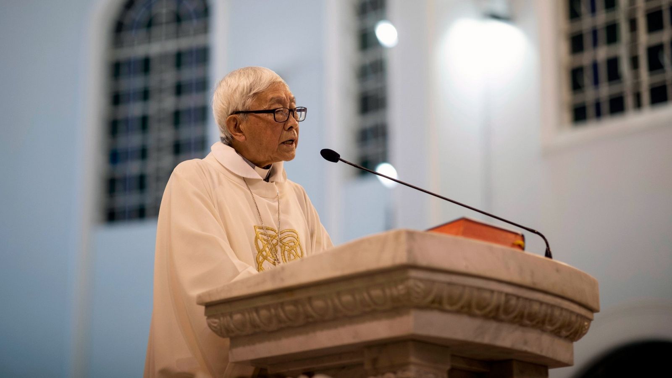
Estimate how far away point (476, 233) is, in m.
5.73
